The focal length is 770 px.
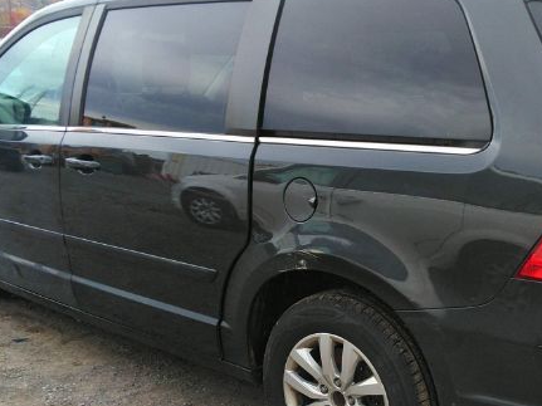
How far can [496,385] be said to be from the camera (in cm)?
229

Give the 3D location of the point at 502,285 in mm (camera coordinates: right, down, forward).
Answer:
(692, 247, 2239)

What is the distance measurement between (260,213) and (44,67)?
186 centimetres

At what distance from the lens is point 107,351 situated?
170 inches

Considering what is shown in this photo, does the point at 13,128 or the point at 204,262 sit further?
the point at 13,128

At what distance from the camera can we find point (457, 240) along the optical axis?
7.63ft

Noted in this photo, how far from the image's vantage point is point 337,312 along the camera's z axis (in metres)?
2.66

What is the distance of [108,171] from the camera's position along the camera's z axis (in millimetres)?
3542

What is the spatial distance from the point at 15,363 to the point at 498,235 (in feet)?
9.47

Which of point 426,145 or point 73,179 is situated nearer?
point 426,145

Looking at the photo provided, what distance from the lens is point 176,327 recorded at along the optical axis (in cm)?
338

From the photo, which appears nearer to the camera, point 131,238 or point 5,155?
point 131,238

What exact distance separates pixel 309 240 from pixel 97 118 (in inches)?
58.0

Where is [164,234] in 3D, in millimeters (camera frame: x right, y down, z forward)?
(-448, 136, 3308)

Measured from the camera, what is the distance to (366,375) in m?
2.66

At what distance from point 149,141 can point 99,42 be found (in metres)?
0.72

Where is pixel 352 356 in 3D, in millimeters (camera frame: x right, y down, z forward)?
(286, 537, 2648)

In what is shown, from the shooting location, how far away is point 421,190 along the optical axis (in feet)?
7.92

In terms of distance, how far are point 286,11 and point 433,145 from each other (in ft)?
2.97

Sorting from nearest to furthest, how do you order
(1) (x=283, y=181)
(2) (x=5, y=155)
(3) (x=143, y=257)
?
1. (1) (x=283, y=181)
2. (3) (x=143, y=257)
3. (2) (x=5, y=155)

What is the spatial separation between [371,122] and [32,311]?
3.15 meters

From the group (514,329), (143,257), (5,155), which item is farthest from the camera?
(5,155)

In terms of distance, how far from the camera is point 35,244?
13.5 feet
